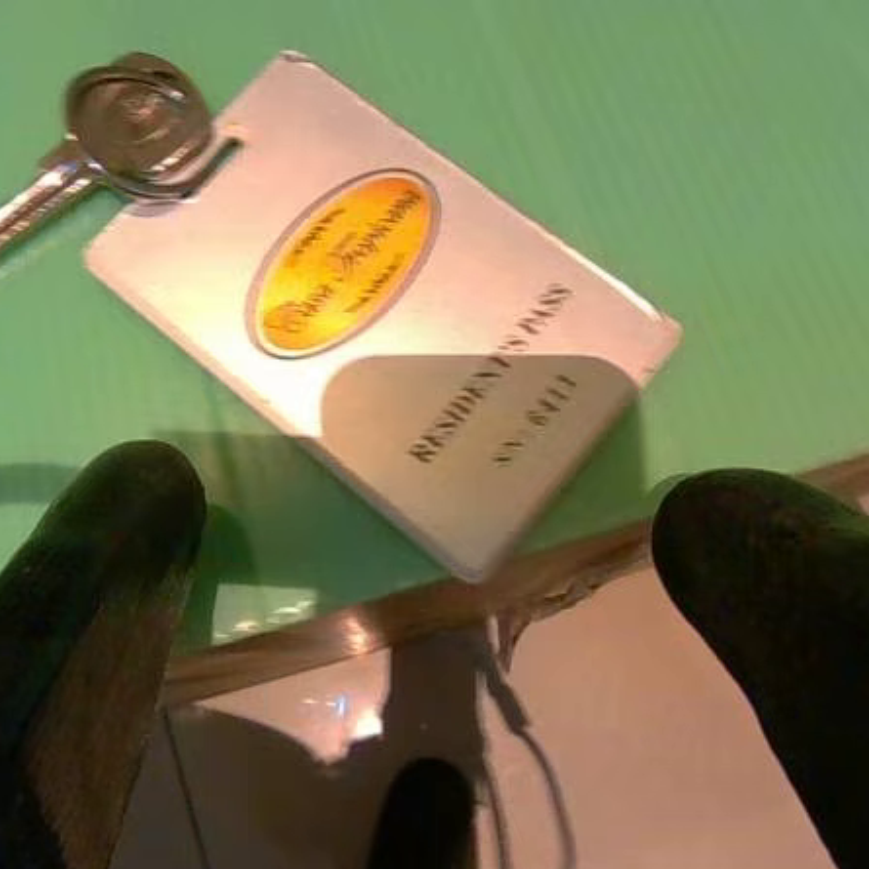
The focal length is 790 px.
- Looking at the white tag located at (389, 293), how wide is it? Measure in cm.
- Looks like 5.4cm.
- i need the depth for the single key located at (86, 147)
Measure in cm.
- Estimated at 13.2cm.
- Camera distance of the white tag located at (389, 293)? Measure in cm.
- Its depth is about 12.7cm.
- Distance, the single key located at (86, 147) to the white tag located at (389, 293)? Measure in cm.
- About 5.8cm apart.
